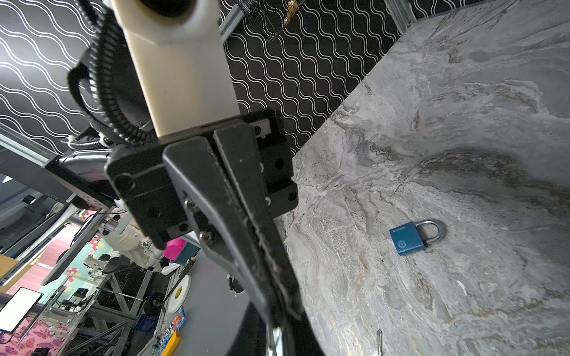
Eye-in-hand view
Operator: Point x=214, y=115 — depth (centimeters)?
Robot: 11.6 cm
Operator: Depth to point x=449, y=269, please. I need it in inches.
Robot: 9.4 in
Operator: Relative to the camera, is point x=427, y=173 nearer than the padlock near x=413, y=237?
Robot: nope
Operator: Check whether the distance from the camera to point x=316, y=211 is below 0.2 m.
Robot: nope
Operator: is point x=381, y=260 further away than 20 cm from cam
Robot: yep
